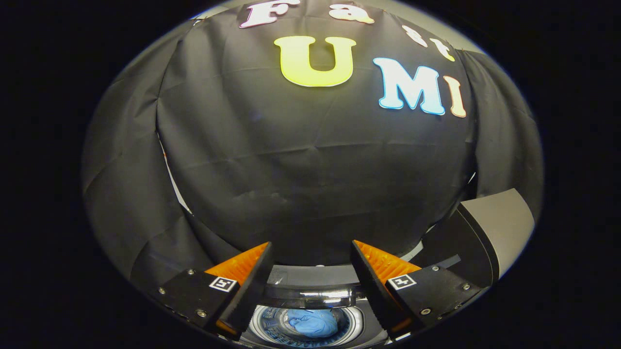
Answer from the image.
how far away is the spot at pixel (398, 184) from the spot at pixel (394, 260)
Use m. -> 0.719
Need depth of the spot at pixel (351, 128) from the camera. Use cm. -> 58.6
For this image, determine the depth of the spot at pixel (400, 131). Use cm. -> 59.5
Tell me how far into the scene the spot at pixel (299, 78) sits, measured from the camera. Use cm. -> 46.8
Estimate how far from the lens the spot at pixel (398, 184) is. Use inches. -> 28.3
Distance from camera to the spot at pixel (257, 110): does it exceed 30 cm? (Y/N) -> Y
